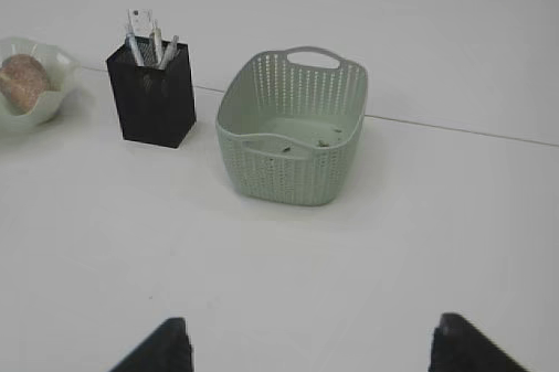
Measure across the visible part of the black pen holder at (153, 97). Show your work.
Actual size ≈ 12.7 cm
Edge pixels: (145, 39), (157, 143)
Size in the image = sqrt((157 - 145)^2 + (143 - 39)^2) = 105 px
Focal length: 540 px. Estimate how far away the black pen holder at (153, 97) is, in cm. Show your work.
Depth = focal length * actual size / size in the image = 540 * 12.7 / 105 = 65.3 cm
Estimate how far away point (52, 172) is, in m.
0.633
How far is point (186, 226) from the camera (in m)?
0.578
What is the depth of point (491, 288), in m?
0.531
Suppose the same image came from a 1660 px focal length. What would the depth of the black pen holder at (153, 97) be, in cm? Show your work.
Depth = focal length * actual size / size in the image = 1660 * 12.7 / 105 = 200.8 cm
